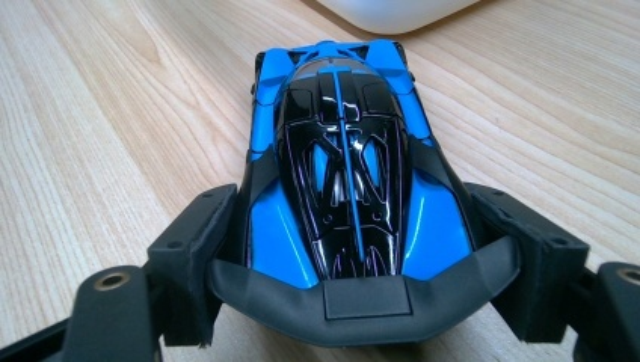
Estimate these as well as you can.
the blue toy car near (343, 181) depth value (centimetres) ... 8.0
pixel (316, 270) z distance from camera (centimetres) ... 7.3
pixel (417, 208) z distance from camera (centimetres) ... 8.0
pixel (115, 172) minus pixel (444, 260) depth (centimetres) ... 7.3
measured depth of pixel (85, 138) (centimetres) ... 16.0
